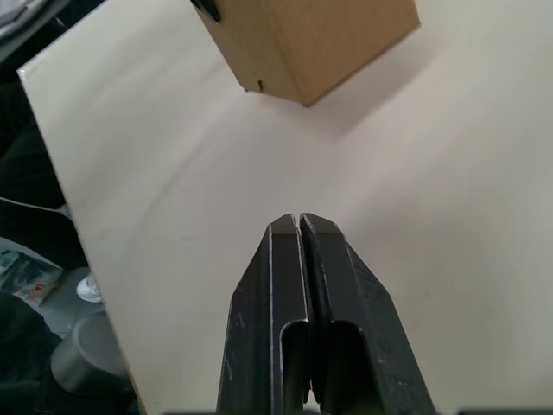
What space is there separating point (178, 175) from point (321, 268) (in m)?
0.19

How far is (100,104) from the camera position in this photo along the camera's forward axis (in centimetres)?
35.3

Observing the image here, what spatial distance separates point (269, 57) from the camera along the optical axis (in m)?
0.19

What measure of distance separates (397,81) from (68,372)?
381 millimetres

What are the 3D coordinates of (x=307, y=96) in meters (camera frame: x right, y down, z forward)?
(0.016, -0.061, 0.189)

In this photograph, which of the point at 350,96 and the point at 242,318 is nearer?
the point at 242,318

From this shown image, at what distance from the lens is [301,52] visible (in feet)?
0.58

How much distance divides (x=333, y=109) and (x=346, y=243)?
14.7 cm

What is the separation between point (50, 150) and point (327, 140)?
302 millimetres

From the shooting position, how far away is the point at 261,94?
9.52 inches

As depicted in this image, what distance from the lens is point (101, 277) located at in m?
0.22

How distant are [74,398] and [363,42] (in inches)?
15.35

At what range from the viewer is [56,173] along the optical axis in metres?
0.32

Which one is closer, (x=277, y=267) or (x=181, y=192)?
(x=277, y=267)

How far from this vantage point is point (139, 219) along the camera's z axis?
232mm

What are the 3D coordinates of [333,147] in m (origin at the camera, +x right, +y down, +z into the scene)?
(0.030, -0.033, 0.190)

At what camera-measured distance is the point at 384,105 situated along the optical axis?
0.19 meters

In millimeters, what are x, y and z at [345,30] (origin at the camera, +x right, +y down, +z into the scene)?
(35, -94, 181)

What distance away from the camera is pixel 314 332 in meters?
0.06
